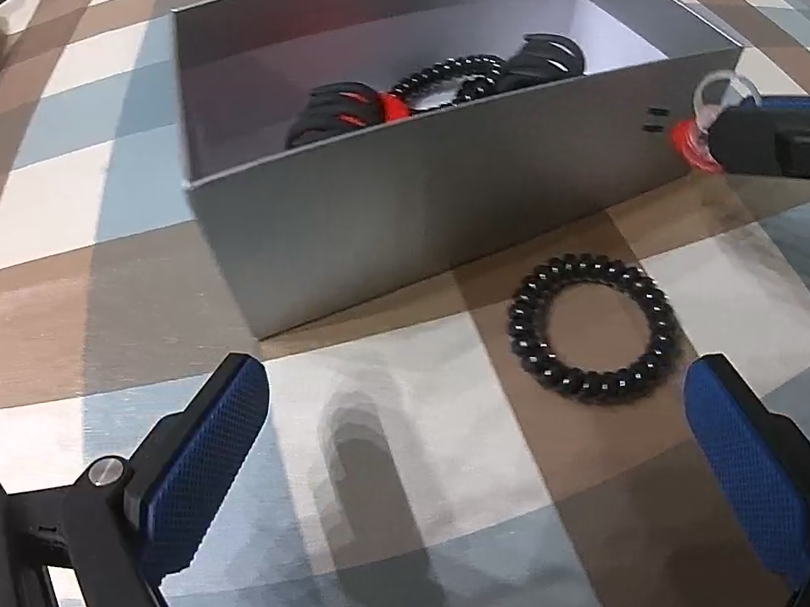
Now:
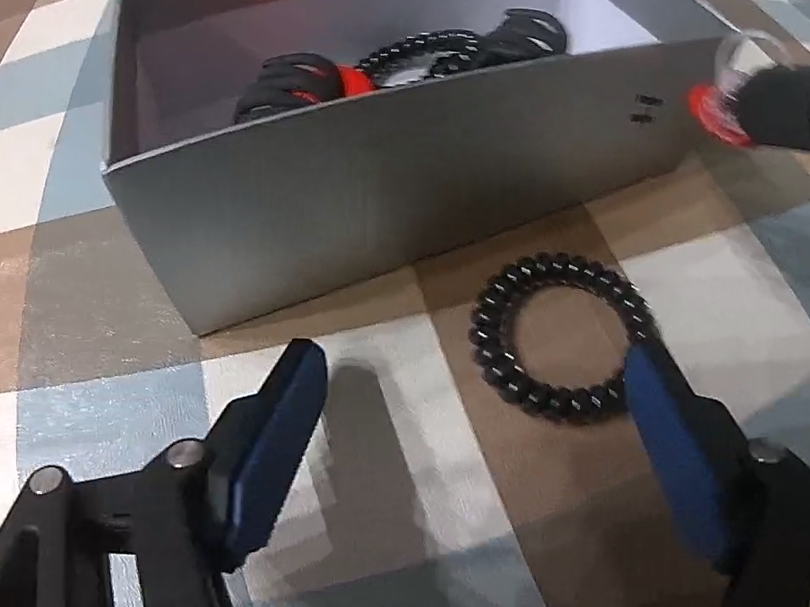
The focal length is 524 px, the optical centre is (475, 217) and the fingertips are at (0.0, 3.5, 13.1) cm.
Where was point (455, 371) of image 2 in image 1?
[494, 361]
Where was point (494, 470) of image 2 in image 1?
[533, 448]
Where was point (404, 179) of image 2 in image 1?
[441, 193]
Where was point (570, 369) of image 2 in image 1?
[599, 355]
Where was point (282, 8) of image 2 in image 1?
[317, 40]
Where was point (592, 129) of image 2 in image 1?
[608, 140]
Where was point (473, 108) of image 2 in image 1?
[499, 127]
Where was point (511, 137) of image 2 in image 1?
[536, 152]
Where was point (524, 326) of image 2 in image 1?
[555, 319]
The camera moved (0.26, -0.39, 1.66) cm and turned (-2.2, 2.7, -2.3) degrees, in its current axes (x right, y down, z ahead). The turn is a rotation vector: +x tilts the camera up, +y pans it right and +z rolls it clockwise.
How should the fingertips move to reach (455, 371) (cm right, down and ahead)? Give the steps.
In image 1: (494, 361)
Lens distortion: small
Without the rotation = (494, 361) rotated by (2.2, -2.7, 2.3) degrees = (464, 340)
Disparity in y = 340 - 371 = -31 px
Pixels from centre = 340 - 217 = 123 px
Depth = (focal length * move down - pixels from centre * move ahead) / disparity = (524 * (-0.39) - 123 * 1.66) / (-31) = (-204.36 - 204.18) / (-31) = -408.54 / (-31) = 13.2 cm
Right of the camera = (x - centre x) * depth / focal length = (455 - 475) * 13.2 / 524 = -0.5 cm
Down from the camera = (y - centre y) * depth / focal length = (371 - 217) * 13.2 / 524 = 3.9 cm
Offset = (right, down, depth) - fingertips = (-0.5, 3.9, 13.2) - (0.0, 3.5, 13.1) = (-0.5, 0.4, 0.1) cm
Between the fingers? yes
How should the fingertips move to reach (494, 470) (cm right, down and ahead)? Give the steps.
In image 1: (533, 448)
Lens distortion: significant, but it mostly cancels in the depth
Without the rotation = (533, 448) rotated by (2.2, -2.7, 2.3) degrees = (499, 425)
Disparity in y = 425 - 470 = -45 px
Pixels from centre = 425 - 217 = 208 px
Depth = (focal length * move down - pixels from centre * move ahead) / disparity = (524 * (-0.39) - 208 * 1.66) / (-45) = (-204.36 - 345.28) / (-45) = -549.64 / (-45) = 12.2 cm
Right of the camera ~ 0.5 cm
Down from the camera ~ 6.4 cm
Offset = (right, down, depth) - fingertips = (0.5, 6.4, 12.2) - (0.0, 3.5, 13.1) = (0.5, 2.9, -0.9) cm
Between the fingers? no
